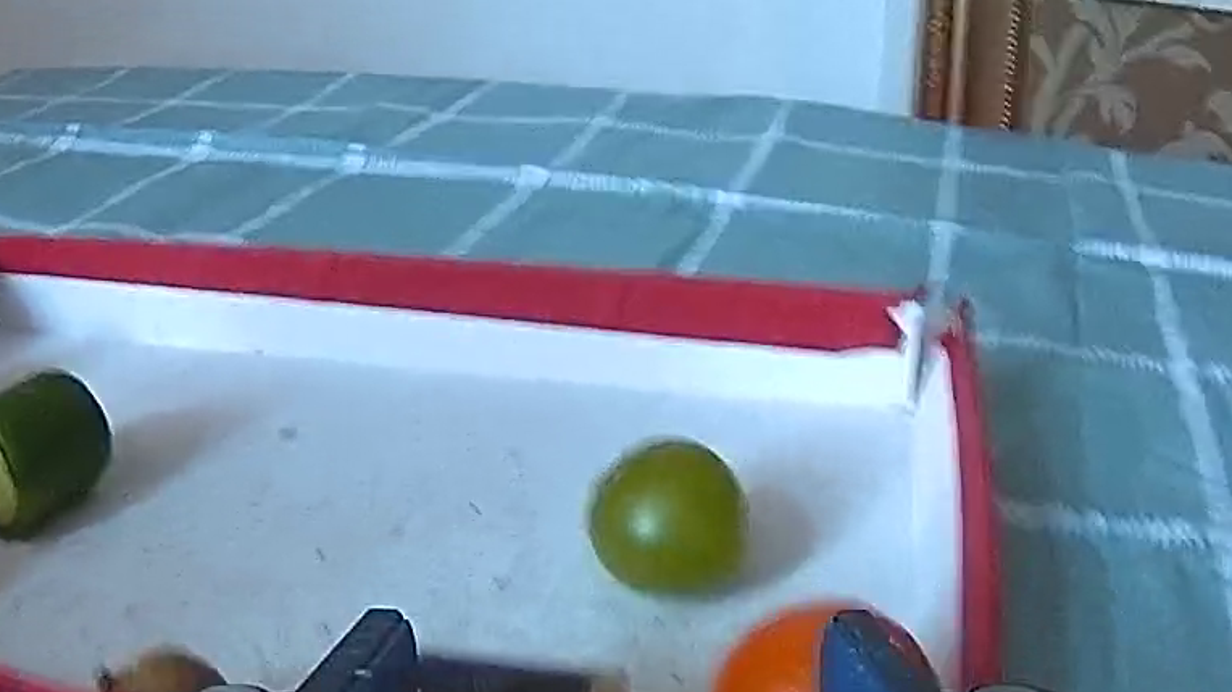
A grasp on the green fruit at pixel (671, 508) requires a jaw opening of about 3.4 centimeters.
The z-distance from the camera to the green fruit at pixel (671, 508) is 25.1 centimeters.
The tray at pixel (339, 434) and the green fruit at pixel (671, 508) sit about 11.4 centimeters from each other.
